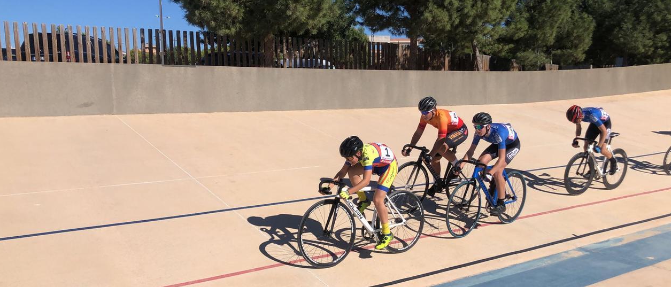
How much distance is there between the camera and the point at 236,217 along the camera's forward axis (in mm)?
6042

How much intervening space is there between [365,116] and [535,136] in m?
4.35

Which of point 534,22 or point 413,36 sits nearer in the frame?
point 413,36

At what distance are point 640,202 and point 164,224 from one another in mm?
7024

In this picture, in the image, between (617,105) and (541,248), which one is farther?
(617,105)

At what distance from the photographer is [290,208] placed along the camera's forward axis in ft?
21.3

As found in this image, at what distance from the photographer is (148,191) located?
6677mm

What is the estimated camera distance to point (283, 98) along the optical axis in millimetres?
12367

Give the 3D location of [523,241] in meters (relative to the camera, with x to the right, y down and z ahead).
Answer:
(2.26, 1.18, 5.92)

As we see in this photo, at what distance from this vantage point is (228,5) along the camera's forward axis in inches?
475

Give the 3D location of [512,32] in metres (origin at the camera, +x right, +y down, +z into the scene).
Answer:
(6.80, -4.25, 18.92)

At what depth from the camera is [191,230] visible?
558 cm

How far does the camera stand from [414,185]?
23.9 ft

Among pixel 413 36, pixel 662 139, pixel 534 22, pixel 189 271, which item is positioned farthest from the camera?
pixel 534 22

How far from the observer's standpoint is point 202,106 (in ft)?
36.8

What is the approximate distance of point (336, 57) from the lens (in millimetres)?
14730

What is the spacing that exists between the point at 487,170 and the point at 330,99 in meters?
7.52

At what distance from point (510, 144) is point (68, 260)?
5425 millimetres

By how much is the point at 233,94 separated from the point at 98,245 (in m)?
6.95

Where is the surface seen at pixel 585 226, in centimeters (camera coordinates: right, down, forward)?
(332, 110, 654)

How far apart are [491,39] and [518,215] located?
12.0 m

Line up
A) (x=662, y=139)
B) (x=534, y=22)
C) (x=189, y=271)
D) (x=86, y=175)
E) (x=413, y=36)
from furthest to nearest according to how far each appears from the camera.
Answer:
(x=534, y=22) → (x=413, y=36) → (x=662, y=139) → (x=86, y=175) → (x=189, y=271)
